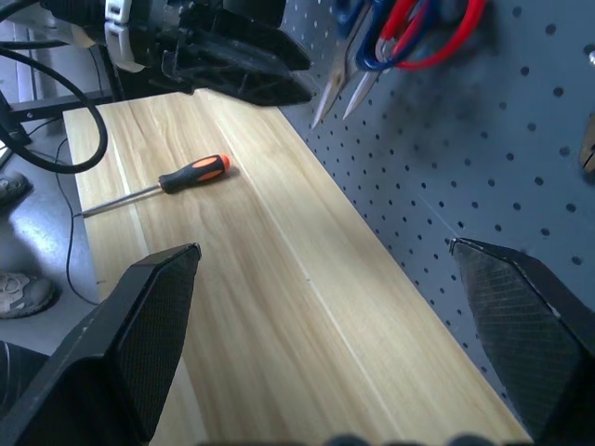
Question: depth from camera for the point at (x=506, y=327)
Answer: 8.0 cm.

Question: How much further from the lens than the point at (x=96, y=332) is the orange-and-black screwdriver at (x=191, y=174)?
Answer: 35.9 cm.

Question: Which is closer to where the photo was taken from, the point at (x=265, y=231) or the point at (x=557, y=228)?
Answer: The point at (x=557, y=228).

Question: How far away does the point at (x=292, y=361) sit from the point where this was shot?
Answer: 31.6 cm.

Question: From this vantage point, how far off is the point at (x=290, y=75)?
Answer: 20.1 cm.

